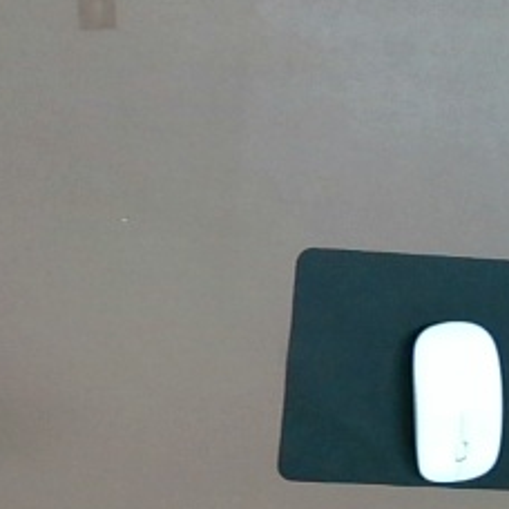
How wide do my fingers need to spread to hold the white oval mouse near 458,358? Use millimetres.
59 mm

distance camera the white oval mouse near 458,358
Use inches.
22.9 in

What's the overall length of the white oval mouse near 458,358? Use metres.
0.111 m

